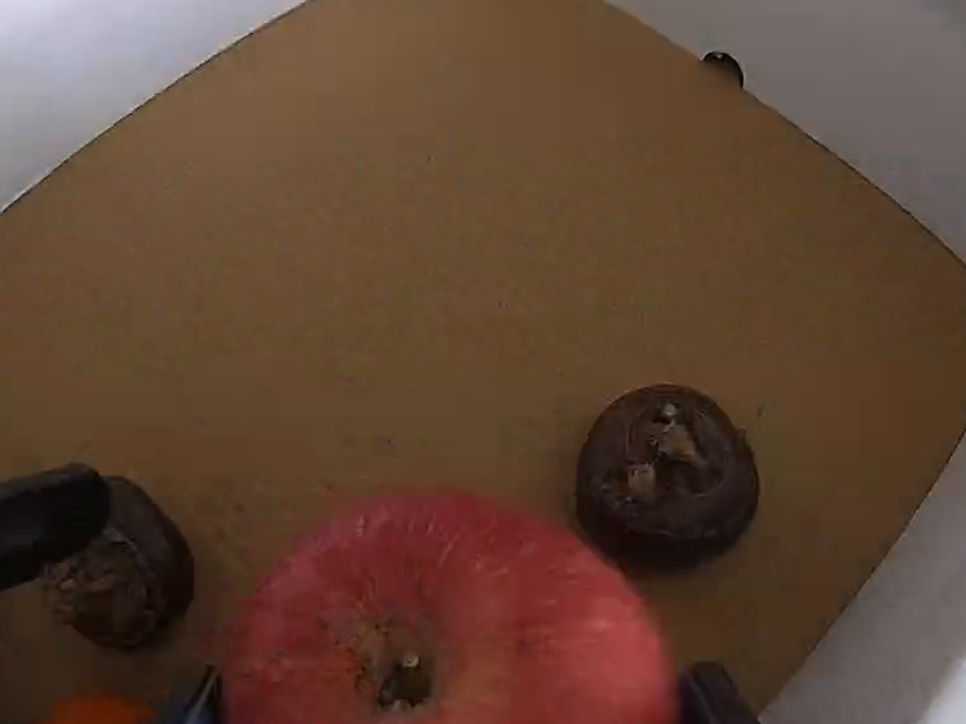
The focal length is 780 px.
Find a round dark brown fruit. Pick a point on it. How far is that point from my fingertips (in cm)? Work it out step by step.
Where the fingertips would meet: pixel (454, 689), depth ≈ 12.9 cm
Round dark brown fruit: pixel (663, 470), depth ≈ 17.9 cm
Ahead = object depth - fingertip depth = 17.9 - 12.9 = 5.0 cm
Right of the fingertips ≈ 5.0 cm
Down from the fingertips ≈ -3.8 cm
Total distance = √(ahead² + right² + down²) = √(5.0² + 5.0² + (-3.8)²) = 8.0 cm
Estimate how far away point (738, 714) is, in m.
0.094
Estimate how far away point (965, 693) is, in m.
0.094
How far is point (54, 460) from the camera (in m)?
0.196
